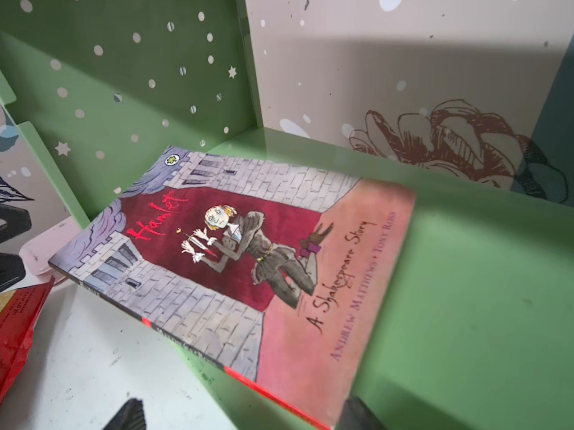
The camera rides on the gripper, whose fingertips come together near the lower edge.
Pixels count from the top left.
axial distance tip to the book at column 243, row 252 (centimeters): 8.7
